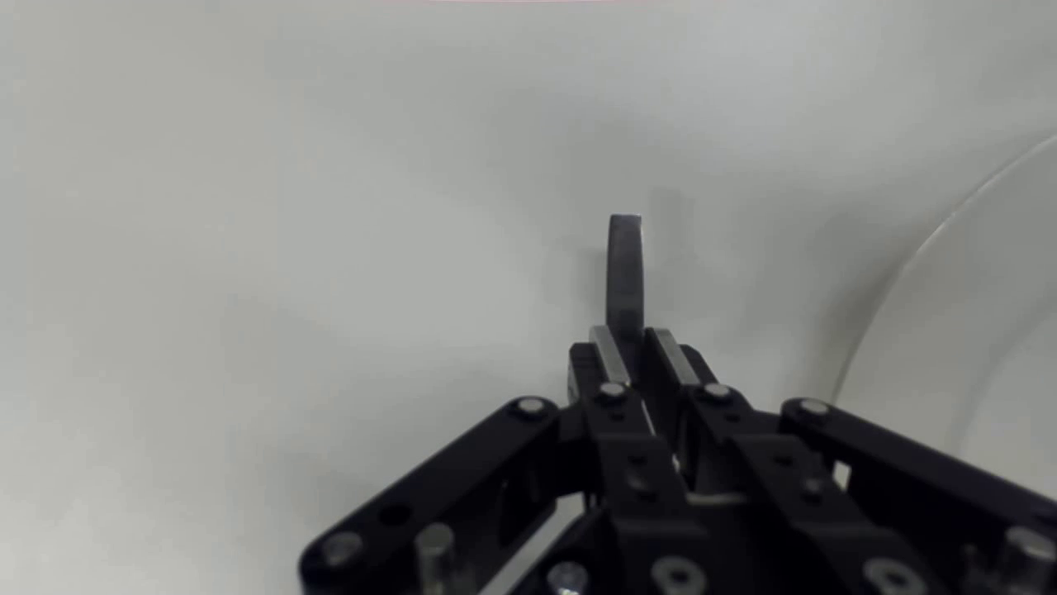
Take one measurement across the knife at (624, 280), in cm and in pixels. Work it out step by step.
Physical span ≈ 4.2 cm
Edges: (624, 215), (624, 349)
Apparent span = 349 − 215 = 134 px
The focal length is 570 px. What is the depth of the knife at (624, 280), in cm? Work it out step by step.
Depth = focal length × physical span / apparent span = 570 × 4.2 / 134 = 17.9 cm
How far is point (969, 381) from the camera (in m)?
0.16
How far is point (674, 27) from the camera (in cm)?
18.9
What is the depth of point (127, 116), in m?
0.21
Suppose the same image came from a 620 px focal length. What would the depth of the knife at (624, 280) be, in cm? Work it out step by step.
Depth = focal length × physical span / apparent span = 620 × 4.2 / 134 = 19.4 cm
